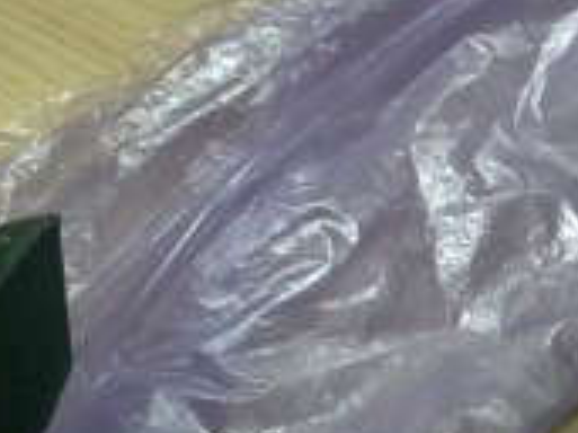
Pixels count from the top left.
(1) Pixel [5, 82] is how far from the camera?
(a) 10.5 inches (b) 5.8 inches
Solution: (b)
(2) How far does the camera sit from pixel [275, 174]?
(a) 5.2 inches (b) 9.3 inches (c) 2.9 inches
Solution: (a)
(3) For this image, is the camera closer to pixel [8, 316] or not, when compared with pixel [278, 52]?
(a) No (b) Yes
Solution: (b)
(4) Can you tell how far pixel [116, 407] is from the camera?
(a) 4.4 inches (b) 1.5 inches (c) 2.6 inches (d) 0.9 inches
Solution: (a)
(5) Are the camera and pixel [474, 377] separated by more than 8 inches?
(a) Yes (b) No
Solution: (b)
